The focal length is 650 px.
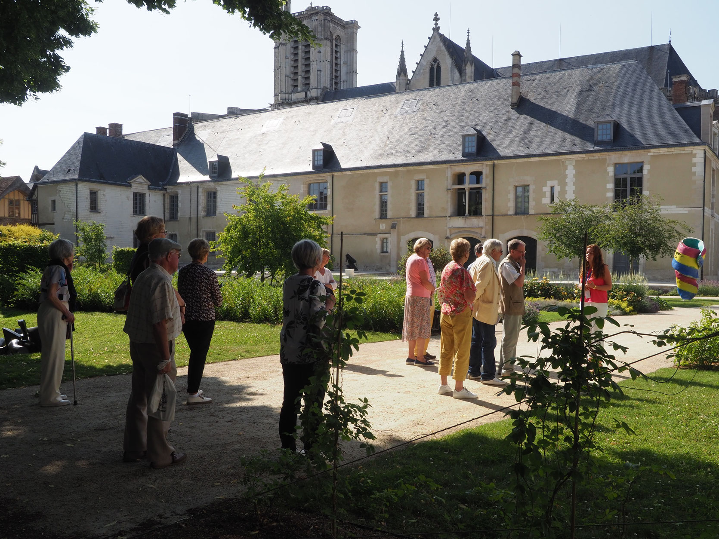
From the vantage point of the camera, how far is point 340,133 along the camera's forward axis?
133 feet

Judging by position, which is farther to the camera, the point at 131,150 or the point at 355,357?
the point at 131,150

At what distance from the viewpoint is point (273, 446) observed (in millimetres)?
5156

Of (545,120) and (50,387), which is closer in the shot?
(50,387)

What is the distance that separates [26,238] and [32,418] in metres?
24.5

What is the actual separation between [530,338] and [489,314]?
552cm

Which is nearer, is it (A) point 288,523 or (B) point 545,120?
(A) point 288,523

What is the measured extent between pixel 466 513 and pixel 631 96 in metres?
32.5

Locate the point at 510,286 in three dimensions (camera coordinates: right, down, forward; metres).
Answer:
(1.87, 0.21, 8.04)

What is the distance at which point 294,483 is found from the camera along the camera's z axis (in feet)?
11.0

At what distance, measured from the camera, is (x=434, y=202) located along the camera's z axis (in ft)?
118

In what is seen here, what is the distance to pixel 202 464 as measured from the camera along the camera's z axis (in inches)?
186

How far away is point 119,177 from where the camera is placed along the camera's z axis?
44265mm

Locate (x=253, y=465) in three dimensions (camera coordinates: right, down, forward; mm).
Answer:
(-617, 1147, 3801)

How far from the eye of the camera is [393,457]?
4.77m

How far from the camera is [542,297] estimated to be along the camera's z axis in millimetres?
20442

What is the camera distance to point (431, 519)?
3.67 m

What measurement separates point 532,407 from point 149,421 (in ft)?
10.1

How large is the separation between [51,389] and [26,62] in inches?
213

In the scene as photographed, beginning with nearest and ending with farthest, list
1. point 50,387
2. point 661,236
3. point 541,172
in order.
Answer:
1. point 50,387
2. point 661,236
3. point 541,172

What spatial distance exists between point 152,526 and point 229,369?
5379 mm

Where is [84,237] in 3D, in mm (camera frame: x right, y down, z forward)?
(-14922, -1713, 35894)

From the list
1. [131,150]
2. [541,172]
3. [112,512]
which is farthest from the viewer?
[131,150]
